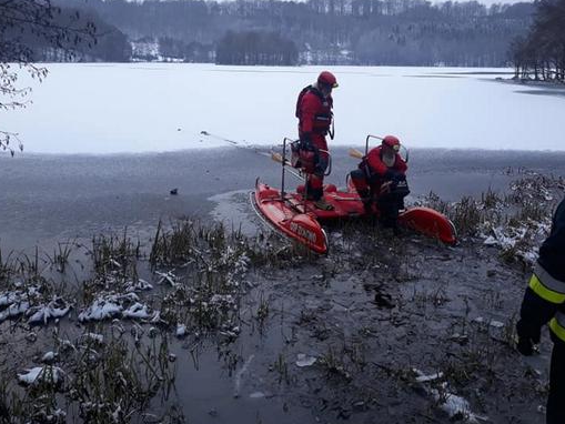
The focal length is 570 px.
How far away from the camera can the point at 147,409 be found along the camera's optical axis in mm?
3996

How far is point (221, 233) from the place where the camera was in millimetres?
7179

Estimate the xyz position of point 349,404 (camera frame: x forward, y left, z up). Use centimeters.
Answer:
(401, -46, -134)

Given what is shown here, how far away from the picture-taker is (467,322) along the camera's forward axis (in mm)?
5215

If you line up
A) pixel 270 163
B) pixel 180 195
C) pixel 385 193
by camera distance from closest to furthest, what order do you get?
pixel 385 193
pixel 180 195
pixel 270 163

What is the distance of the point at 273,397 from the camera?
13.6 feet

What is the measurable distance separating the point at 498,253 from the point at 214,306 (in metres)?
3.71

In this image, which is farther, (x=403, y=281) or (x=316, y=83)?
(x=316, y=83)

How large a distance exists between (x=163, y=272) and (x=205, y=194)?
3.67 m

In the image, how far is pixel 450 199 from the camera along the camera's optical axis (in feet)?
32.7

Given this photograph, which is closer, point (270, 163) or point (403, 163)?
point (403, 163)

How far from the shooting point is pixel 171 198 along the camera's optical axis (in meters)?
9.65

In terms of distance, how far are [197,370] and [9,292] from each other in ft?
7.57

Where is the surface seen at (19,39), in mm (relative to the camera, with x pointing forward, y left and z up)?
(5050, 2297, 1510)

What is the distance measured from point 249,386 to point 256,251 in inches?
110

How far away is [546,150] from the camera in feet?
49.7

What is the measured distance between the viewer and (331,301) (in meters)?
5.68

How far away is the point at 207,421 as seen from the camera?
12.8 feet

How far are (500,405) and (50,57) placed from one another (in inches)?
275

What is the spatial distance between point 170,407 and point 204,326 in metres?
1.18

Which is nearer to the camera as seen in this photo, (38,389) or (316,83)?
(38,389)

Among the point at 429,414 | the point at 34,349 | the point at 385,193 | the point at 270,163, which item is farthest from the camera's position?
the point at 270,163

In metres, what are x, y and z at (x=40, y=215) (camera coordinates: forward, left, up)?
(8.58, 3.56, -0.05)
